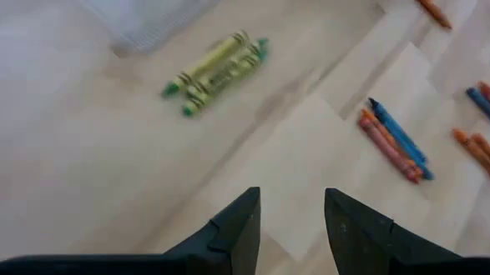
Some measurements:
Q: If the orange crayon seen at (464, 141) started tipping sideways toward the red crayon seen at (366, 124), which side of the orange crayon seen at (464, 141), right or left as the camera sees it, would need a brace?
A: Left
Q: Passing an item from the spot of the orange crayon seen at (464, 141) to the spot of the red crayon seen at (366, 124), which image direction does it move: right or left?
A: Left
